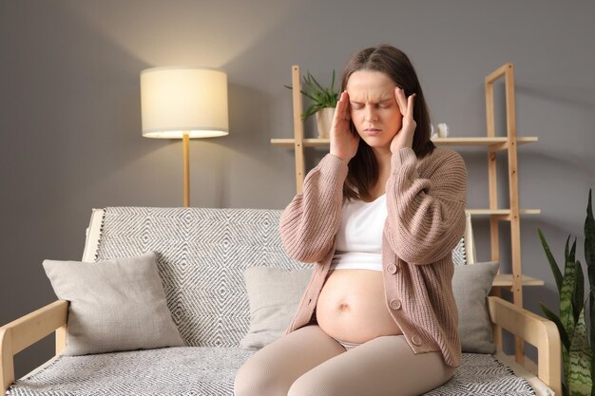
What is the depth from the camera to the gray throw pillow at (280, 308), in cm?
236.7
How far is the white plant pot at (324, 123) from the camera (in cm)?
337.7
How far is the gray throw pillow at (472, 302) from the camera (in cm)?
229.4
